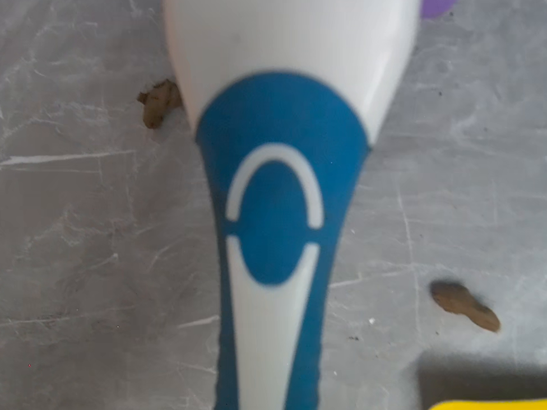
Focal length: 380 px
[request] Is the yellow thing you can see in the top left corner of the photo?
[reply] No, it's in the bottom right.
[request] Find the depth of point <464, 190>. No need to be exact.
[reply] 19 centimeters
[request] Give me the depth of point <527, 142>. No need to be exact.
[reply] 18 centimeters
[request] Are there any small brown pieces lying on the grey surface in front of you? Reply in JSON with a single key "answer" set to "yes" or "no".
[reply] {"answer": "yes"}
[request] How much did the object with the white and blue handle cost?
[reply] Can't tell from a photo.
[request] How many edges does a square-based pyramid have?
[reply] Eight edges
